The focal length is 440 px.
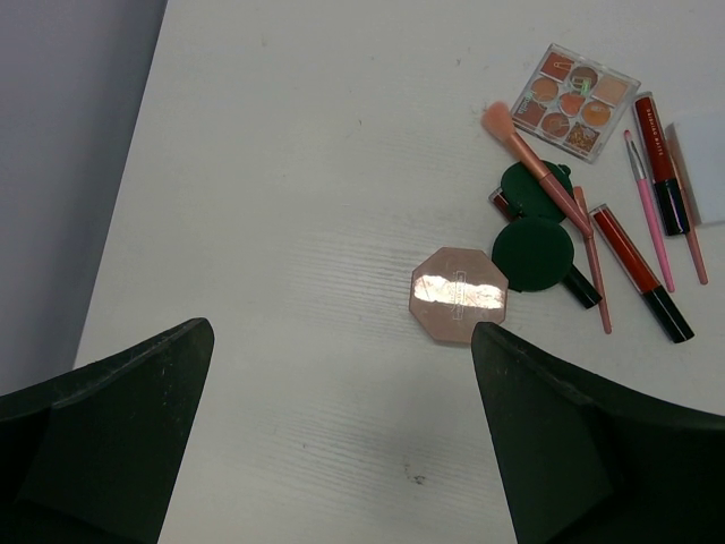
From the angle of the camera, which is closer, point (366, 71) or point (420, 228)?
point (420, 228)

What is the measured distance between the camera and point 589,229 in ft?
0.99

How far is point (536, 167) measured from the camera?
12.10 inches

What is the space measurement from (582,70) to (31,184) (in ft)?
1.37

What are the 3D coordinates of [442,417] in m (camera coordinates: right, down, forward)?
(0.059, 0.097, 0.309)

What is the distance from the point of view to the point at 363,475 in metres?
0.31

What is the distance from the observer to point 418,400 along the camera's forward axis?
31.3 cm

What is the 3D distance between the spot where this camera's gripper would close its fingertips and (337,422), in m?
0.19

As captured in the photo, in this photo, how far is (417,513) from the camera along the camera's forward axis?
11.92 inches

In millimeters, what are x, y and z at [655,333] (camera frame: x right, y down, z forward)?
(200, 37, 296)

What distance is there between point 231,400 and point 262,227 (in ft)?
0.44

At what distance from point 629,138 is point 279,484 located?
35.3cm

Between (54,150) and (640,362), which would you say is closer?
(640,362)

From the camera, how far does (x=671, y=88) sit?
31.5cm

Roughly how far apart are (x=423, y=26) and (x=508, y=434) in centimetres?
33.7

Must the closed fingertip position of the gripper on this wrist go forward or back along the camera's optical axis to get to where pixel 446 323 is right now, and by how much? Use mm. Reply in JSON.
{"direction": "forward", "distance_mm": 140}

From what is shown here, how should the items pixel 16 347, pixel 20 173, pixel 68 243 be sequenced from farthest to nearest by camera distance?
pixel 68 243, pixel 16 347, pixel 20 173

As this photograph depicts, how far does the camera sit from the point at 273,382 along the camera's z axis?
1.082ft

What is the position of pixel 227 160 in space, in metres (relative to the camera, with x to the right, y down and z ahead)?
(-0.107, -0.097, 0.359)

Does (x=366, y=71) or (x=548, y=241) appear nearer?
(x=548, y=241)

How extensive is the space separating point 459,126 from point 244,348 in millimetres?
234

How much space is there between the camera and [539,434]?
0.10 meters

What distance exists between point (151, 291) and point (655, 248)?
37.6cm

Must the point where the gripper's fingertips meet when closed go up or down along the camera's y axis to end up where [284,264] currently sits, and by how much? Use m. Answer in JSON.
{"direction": "up", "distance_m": 0.028}

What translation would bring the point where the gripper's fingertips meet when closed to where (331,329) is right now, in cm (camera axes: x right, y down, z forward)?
(-1.4, 2.0, 17.9)

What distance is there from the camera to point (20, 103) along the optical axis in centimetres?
30.7

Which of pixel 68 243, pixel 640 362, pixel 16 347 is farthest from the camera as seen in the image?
pixel 68 243
